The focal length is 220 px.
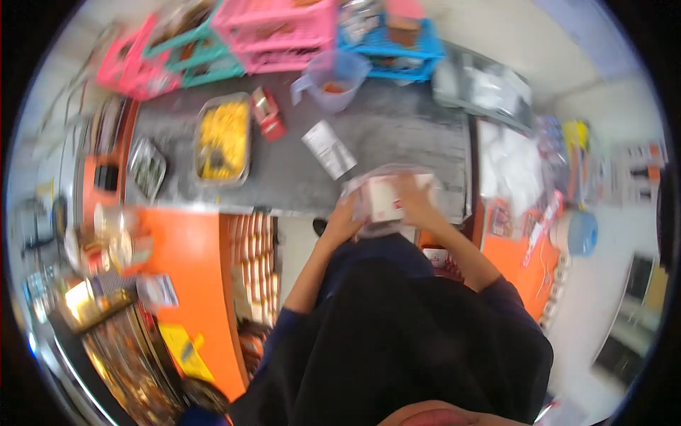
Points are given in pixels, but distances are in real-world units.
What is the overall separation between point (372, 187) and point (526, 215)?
0.70m

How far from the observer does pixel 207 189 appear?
66.4cm

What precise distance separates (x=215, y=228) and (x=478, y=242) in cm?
97.6

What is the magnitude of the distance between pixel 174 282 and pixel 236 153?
623 mm

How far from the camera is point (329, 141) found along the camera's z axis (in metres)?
0.66

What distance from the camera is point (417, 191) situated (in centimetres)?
50.1

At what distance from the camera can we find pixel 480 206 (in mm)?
692

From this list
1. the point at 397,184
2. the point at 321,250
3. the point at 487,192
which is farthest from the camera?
the point at 487,192

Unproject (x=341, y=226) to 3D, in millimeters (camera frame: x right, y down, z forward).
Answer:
(3, 16, 482)

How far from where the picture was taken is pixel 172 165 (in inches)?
25.04

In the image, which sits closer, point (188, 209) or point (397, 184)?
point (397, 184)

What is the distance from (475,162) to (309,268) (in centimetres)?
66.4

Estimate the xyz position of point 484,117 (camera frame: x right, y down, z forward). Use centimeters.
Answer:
(52.8, -37.1, 60.6)

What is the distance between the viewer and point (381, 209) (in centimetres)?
52.6

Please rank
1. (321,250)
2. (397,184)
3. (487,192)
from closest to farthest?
(321,250) < (397,184) < (487,192)

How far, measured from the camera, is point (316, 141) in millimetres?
647

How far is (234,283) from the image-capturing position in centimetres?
90.4

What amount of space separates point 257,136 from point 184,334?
937 millimetres

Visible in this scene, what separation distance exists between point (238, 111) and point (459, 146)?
0.76 meters

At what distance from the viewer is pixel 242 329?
114.1cm

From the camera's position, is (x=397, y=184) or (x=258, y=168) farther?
(x=258, y=168)

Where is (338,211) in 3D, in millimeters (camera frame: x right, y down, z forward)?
(-5, -17, 508)
